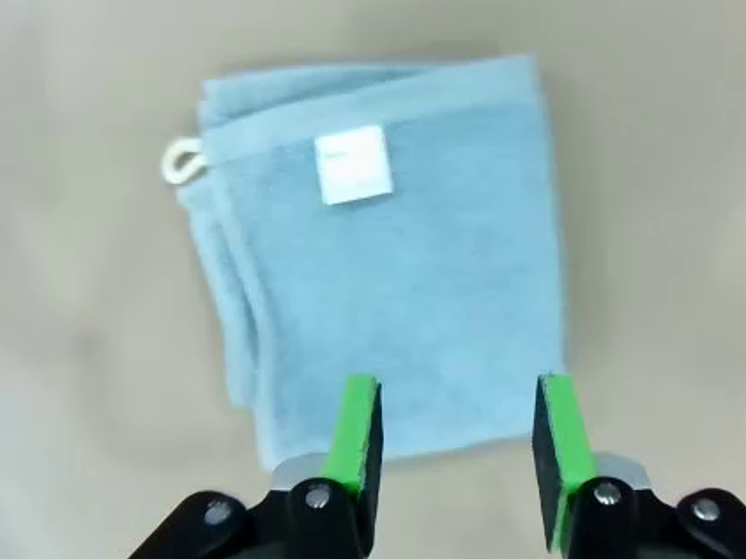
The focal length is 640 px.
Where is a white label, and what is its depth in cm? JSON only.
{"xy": [356, 167], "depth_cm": 29.4}
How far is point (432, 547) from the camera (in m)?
0.351
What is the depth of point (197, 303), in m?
0.327
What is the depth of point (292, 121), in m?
0.299
